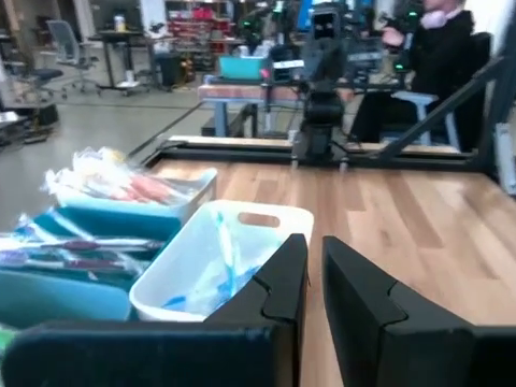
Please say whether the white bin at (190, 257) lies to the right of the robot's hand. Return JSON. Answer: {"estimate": false}
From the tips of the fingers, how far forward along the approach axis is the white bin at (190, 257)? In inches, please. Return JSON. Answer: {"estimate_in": 10.1}
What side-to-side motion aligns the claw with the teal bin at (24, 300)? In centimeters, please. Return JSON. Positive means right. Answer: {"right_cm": -25.6}
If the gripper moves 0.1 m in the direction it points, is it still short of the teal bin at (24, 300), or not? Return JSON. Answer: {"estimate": true}
